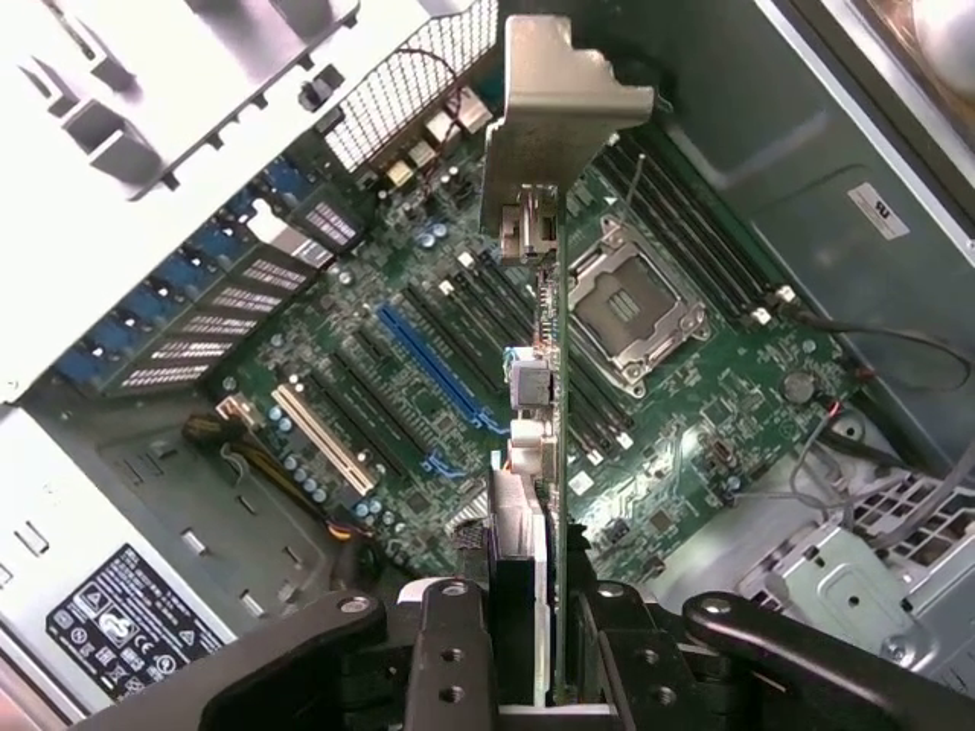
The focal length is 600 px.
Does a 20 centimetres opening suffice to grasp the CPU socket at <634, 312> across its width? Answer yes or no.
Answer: Yes.
